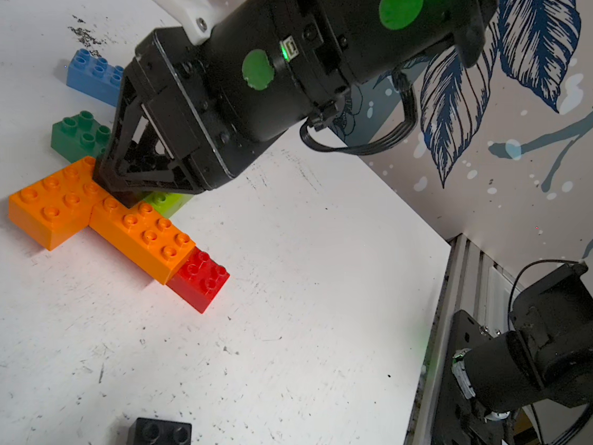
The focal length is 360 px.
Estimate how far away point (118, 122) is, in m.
0.193
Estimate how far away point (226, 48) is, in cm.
16.0
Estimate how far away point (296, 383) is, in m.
0.280
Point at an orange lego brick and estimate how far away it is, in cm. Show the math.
Position in the image: (138, 230)
Edges: (101, 200), (180, 265)
Size in pixels = sqrt((180 - 101)^2 + (265 - 200)^2) = 102 px
Physical size ≈ 6.4 cm
Depth = focal length * physical size / size in pixels = 360 * 6.4 / 102 = 22.6 cm
